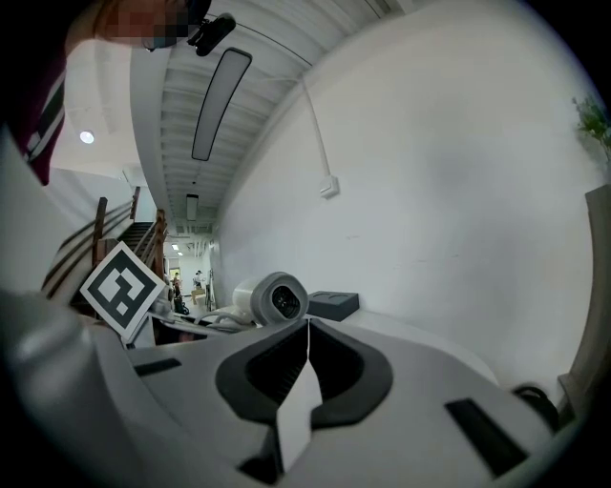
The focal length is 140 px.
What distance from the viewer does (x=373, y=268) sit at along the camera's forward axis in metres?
0.539

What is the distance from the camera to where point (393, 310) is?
0.469m

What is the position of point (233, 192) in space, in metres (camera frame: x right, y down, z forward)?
(-1.162, -0.833, 2.053)

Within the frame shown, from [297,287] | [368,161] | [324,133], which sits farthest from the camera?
[324,133]

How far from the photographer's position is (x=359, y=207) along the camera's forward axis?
1.907 ft

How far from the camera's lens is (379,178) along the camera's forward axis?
1.671ft

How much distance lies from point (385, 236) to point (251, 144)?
195.1 centimetres

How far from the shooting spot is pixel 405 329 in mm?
338

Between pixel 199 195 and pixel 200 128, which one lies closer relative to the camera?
pixel 200 128

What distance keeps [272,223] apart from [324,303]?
779 mm

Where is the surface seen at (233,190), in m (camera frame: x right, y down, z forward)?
(-1.178, -0.875, 2.076)

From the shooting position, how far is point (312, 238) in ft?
2.593

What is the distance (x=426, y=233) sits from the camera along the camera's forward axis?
1.307 ft

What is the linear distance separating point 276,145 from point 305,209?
76.0 cm

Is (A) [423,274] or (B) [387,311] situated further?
(B) [387,311]

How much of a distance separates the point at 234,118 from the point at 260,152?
0.550 metres

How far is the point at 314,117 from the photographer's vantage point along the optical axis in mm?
758

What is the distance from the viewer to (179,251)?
4.085 meters

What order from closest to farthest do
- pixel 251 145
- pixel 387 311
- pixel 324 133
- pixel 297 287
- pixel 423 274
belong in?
pixel 297 287 → pixel 423 274 → pixel 387 311 → pixel 324 133 → pixel 251 145

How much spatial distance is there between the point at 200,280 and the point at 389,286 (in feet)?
18.458

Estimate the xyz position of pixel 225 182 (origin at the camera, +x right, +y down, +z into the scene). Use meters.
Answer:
(-1.486, -1.140, 2.310)

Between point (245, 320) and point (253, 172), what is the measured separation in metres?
1.654

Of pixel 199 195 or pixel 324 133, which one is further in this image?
pixel 199 195
